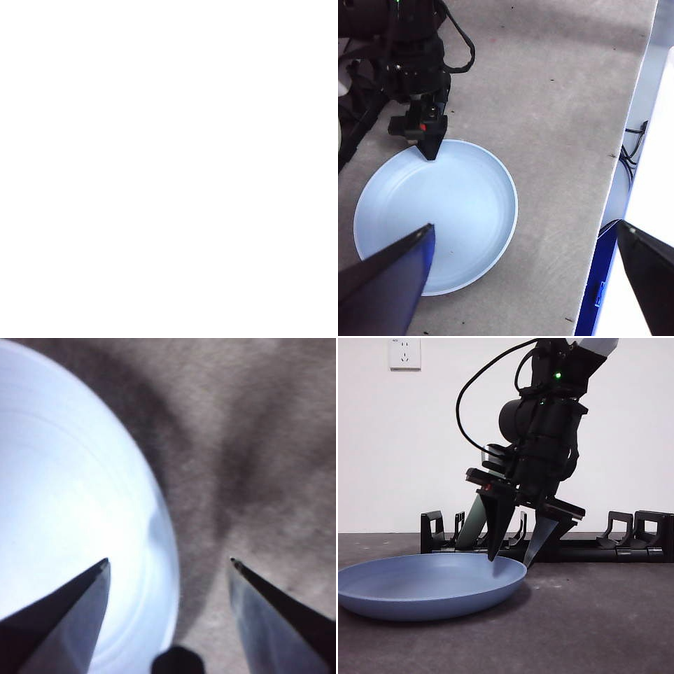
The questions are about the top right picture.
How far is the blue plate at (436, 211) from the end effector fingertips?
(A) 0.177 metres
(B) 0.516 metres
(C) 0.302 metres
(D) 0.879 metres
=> C
